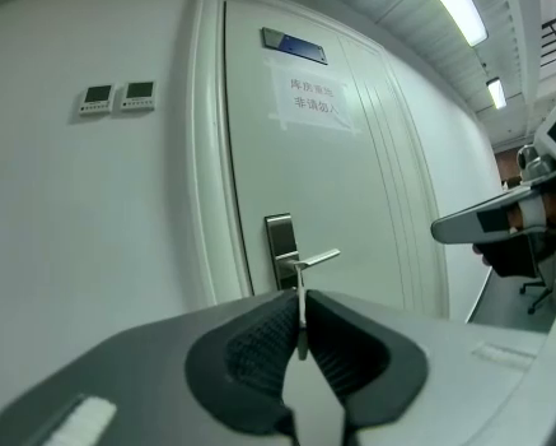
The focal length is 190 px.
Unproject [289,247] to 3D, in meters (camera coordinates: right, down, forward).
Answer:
(0.027, 0.061, 0.469)

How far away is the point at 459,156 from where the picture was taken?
1.126m

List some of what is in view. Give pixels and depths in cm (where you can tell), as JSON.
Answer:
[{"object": "lock plate", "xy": [280, 244], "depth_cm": 46.2}, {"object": "thin metal key", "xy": [302, 314]}]

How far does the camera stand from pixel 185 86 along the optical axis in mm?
394

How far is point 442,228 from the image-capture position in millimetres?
145

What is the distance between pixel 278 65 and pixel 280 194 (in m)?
0.438

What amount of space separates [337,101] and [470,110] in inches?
129.38

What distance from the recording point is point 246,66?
465mm

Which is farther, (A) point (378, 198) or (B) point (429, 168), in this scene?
(B) point (429, 168)

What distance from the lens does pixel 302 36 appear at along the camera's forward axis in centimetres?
55.9

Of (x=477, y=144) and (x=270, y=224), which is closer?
(x=270, y=224)

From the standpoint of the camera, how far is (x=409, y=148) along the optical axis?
753 millimetres

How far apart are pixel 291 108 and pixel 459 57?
2.391m

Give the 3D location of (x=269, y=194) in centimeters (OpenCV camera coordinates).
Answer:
(-2.3, -7.0, 47.0)

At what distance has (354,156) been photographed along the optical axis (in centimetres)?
59.7

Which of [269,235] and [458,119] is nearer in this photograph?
[269,235]

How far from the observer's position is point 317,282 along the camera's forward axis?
0.501 meters

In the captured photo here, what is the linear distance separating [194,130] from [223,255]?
0.283 metres
